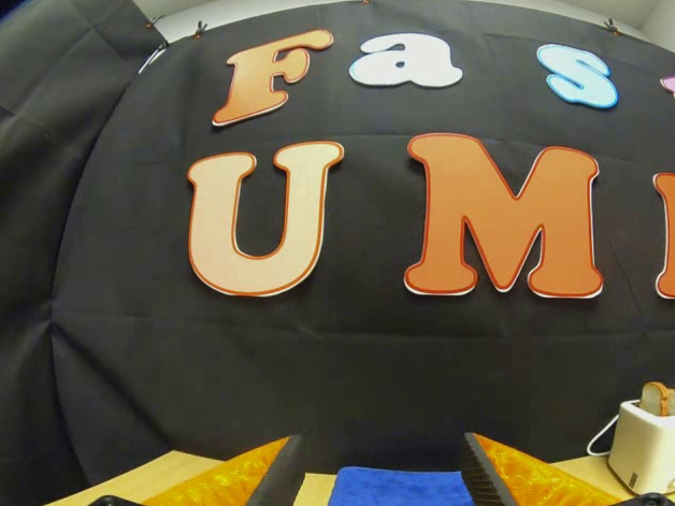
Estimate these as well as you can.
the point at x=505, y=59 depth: 59.5 cm
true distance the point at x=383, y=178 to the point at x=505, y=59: 46.0 cm
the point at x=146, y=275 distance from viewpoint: 63.4 cm
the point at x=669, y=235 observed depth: 44.5 cm
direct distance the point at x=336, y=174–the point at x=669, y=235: 67.7 cm
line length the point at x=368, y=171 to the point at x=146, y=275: 49.3 cm
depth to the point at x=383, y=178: 58.6 cm
